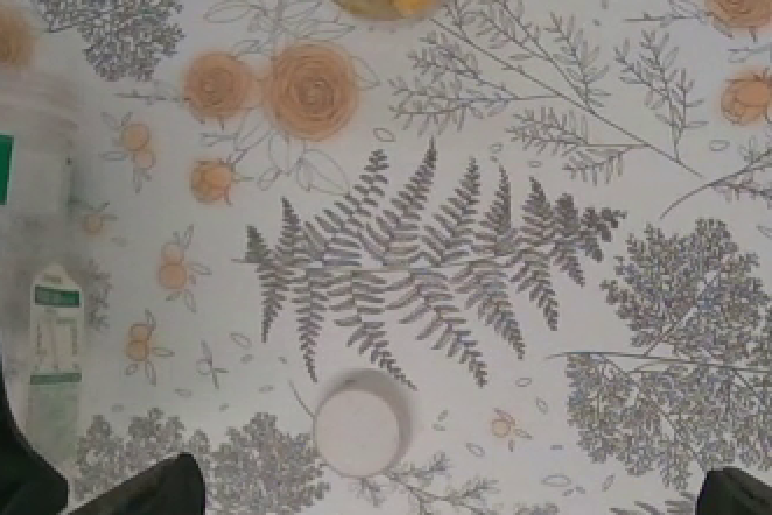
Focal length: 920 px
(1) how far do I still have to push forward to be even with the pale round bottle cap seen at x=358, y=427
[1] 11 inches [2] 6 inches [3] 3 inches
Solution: [2] 6 inches
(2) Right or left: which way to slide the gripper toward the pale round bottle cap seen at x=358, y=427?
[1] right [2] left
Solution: [2] left
